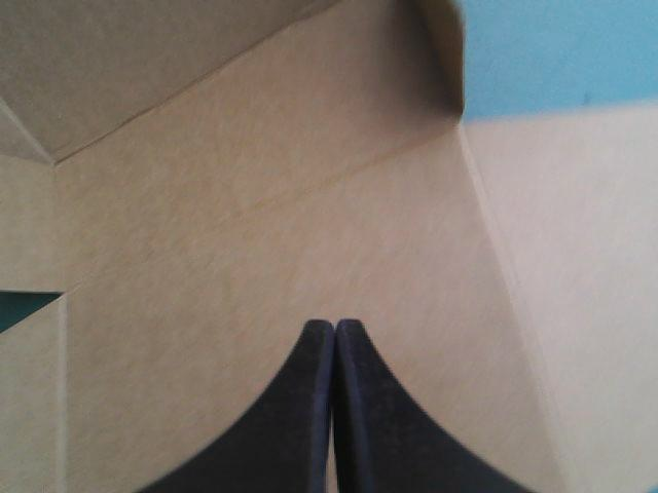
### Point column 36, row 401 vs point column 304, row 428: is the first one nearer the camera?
No.

